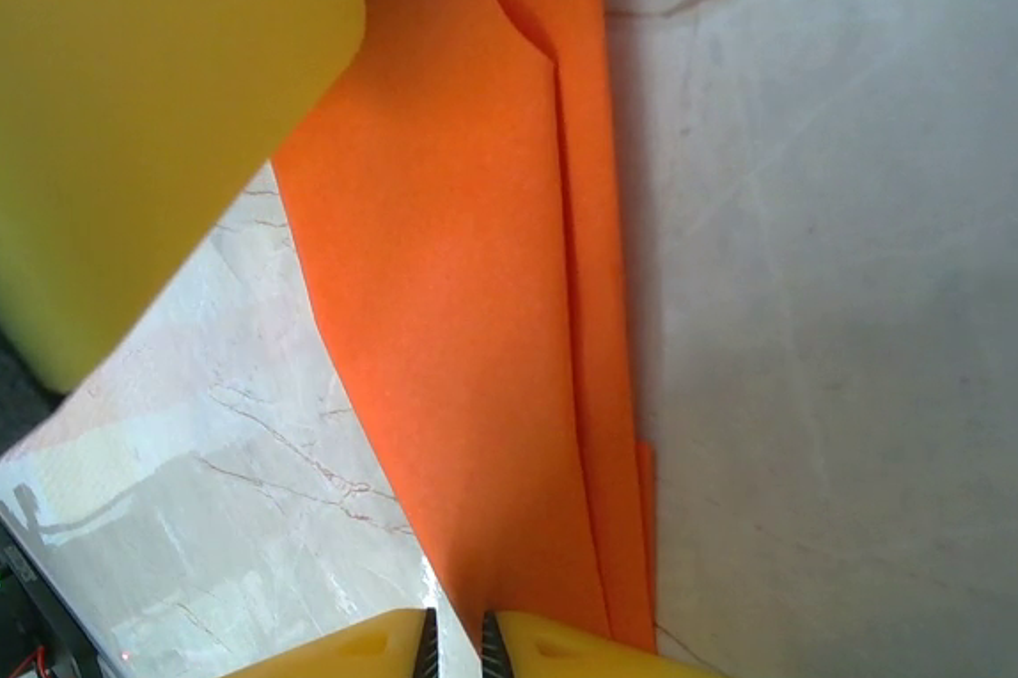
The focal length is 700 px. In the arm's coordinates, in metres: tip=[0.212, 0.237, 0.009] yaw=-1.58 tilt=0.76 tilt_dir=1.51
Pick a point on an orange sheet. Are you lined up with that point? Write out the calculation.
Orange sheet: pixel (449, 178)
Spot straight below the gripper: (465, 643)
Gap right in the image ≈ 0.000 m
Gap up in the image ≈ 0.060 m
Image right, in the arm's axes = (cos(yaw), sin(yaw)) = (cos(-1.58), sin(-1.58)) = (-0.009, -1.000)
Image up, in the arm's axes = (-sin(yaw), cos(yaw)) = (1.000, -0.009)
Move = gap right * image right + gap up * image up = 0.000 * (-0.009, -1.000) + 0.060 * (1.000, -0.009) = (0.060, -0.001) m
New position = tip + move = (0.212, 0.237) + (0.060, -0.001) = (0.272, 0.236) m
Distance to move = sqrt(0.060^2 + (-0.001)^2) = 0.060 m
Lined up (within 0.02 m)? 0.060 >= 0.02, so no
